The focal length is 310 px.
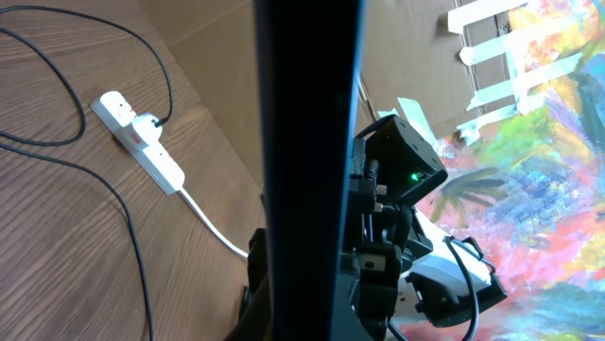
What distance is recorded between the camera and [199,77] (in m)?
0.89

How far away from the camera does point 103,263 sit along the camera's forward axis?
1.353ft

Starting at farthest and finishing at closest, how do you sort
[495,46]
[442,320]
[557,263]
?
[557,263] → [495,46] → [442,320]

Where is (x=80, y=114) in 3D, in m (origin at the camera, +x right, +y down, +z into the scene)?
(-0.346, -0.088, 0.473)

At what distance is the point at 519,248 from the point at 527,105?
0.61 metres

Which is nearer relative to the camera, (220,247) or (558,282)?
(220,247)

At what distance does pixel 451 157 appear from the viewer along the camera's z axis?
1.02 metres

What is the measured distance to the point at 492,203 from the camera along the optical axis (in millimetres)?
1114

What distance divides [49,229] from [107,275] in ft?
0.30

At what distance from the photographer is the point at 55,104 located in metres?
0.44

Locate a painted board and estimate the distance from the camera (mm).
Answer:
[548,142], 990 mm

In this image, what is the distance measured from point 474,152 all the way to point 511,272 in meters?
0.63

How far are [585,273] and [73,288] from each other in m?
1.70

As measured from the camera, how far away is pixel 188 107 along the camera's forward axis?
818 mm

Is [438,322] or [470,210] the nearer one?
[438,322]

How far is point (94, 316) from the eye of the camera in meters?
0.37

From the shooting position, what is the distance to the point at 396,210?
0.28m

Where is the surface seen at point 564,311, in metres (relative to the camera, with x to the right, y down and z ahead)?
(1.173, 0.627, 1.366)
